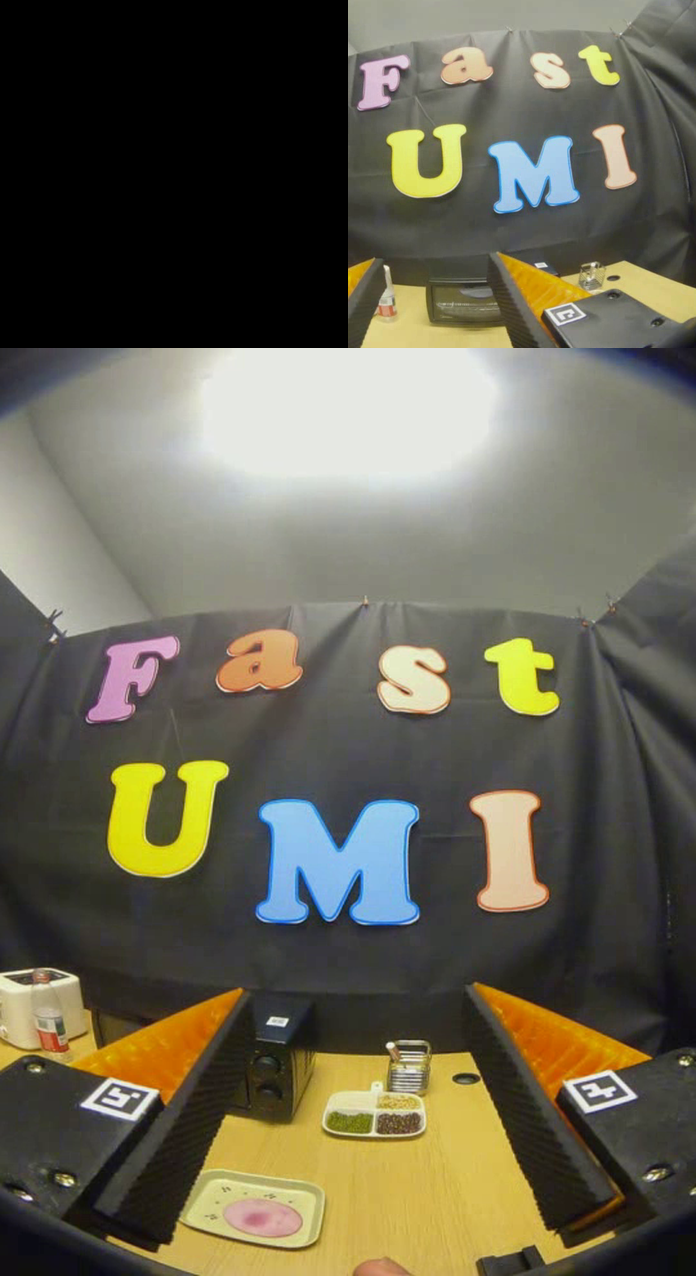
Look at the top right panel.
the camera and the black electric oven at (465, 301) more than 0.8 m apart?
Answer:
No.
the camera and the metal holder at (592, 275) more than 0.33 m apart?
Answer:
Yes.
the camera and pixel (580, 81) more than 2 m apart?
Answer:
No.
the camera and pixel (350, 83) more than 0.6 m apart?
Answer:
Yes.
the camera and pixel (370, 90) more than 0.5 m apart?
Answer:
Yes.
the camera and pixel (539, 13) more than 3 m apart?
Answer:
No.
